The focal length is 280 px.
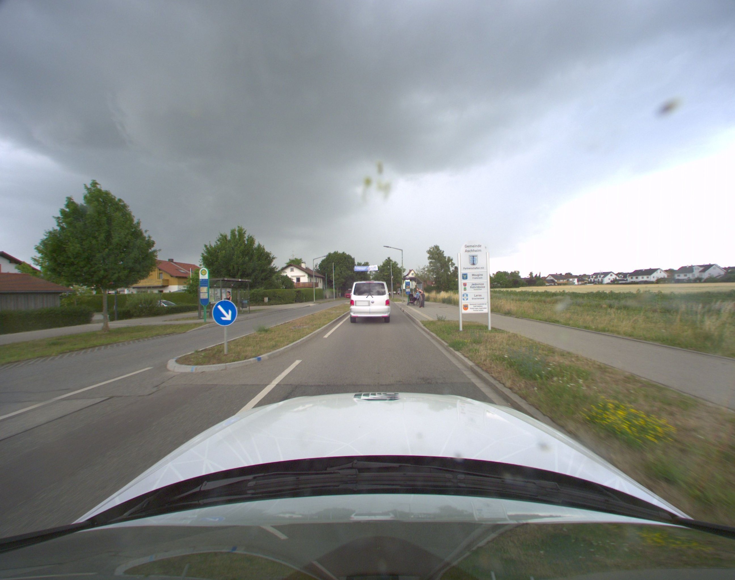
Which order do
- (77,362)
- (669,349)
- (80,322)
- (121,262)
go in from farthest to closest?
(80,322), (121,262), (77,362), (669,349)

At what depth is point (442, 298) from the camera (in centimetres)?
2957

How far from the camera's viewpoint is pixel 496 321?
39.7 feet

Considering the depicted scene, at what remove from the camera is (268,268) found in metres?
23.5

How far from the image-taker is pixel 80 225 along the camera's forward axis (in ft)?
37.8

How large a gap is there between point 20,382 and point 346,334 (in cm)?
711

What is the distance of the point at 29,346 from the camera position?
10.4 metres

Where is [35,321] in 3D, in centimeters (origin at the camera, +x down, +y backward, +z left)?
(174, -1451, 1782)

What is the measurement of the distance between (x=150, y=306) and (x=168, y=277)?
3061cm

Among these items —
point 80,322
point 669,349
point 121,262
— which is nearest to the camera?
point 669,349

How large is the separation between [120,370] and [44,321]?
51.4ft

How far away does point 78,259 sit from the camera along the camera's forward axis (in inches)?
448

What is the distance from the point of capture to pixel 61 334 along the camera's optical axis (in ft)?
42.4

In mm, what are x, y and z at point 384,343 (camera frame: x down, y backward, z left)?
(1554, -7865, -347)

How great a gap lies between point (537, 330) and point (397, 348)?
5.12 metres

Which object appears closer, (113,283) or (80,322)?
(113,283)

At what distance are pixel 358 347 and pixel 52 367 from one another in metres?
7.08

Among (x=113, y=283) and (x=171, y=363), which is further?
(x=113, y=283)

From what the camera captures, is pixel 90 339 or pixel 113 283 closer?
pixel 90 339

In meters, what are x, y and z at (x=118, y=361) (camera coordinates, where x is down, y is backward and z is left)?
(1.72, -6.53, 6.04)

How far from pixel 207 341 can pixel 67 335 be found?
9.05 meters

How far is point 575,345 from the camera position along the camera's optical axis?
6633 mm

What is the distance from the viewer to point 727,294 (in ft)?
101
